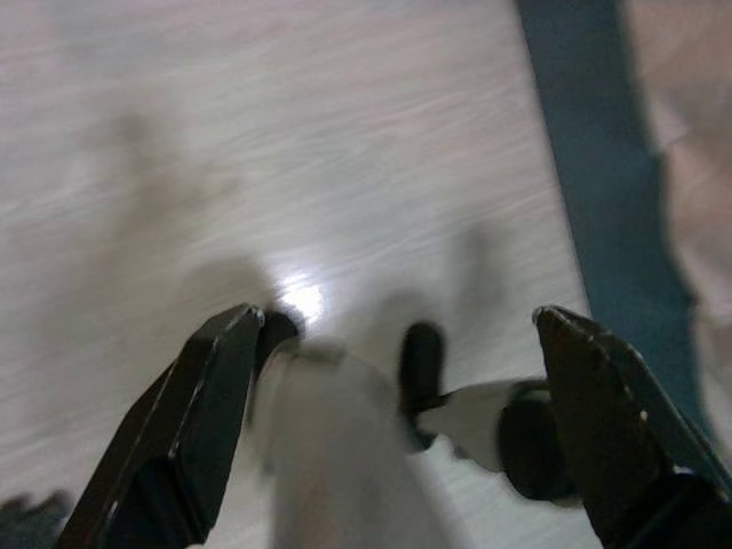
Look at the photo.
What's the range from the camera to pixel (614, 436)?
Its depth is about 7.6 cm.

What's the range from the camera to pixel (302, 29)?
Its depth is about 63.8 cm.

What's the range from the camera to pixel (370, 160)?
Its depth is about 66.0 cm.

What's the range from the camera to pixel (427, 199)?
Its depth is about 68.2 cm.

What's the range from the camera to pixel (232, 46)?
Its depth is about 61.2 cm.

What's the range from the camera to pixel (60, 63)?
Its depth is about 57.8 cm.

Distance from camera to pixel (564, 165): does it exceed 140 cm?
no

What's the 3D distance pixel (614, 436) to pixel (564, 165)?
Roughly 72.7 cm in a straight line.

